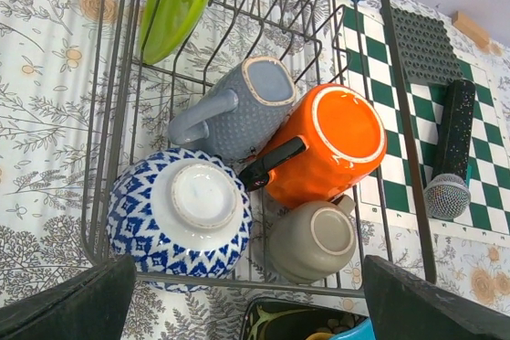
Right now, the lime green plate at column 170, row 27 is 0.242 meters from the gripper tips.
Right now, the dish rack at column 293, row 17 is 0.442 meters from the gripper tips.
Right now, the glittery microphone at column 446, row 192 is 0.377 meters from the gripper tips.
